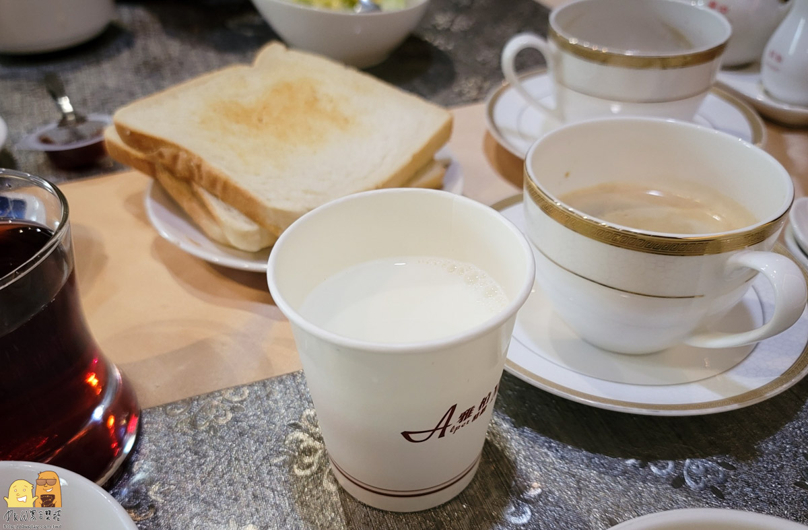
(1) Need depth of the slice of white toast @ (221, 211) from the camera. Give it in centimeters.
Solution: 33 cm
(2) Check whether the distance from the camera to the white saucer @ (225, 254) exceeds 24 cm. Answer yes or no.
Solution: yes
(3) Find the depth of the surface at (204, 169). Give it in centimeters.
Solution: 35 cm
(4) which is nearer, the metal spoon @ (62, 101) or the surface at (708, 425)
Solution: the surface at (708, 425)
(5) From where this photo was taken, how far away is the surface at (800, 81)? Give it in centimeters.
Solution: 40 cm
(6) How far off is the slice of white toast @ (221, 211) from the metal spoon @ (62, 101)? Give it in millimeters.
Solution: 147 mm
